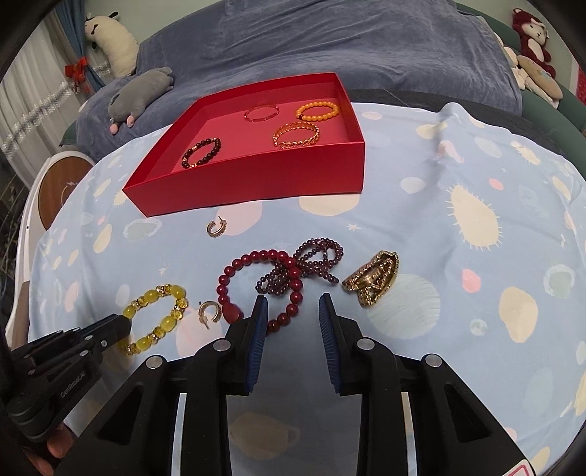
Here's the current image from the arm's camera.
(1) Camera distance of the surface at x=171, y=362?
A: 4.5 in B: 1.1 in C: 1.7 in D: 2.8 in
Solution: D
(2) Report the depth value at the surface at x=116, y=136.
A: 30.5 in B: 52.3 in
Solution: A
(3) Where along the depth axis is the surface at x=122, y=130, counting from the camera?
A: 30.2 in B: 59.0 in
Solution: A
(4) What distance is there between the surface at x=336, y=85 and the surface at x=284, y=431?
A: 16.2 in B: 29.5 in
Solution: A
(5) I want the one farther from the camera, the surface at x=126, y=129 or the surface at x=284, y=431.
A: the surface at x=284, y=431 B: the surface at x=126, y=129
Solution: B
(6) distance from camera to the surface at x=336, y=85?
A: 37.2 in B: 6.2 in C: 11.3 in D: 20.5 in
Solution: C
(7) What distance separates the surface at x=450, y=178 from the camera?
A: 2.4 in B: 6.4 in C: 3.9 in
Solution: B
